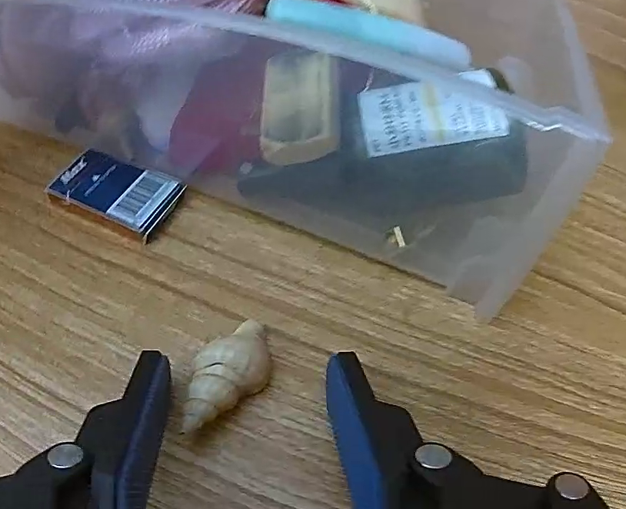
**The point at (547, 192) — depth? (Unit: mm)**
107

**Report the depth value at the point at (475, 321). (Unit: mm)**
151

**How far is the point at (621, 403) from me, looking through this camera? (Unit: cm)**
14

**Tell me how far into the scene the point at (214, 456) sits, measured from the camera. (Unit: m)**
0.11

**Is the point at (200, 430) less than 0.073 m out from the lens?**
no

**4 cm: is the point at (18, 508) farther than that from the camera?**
yes

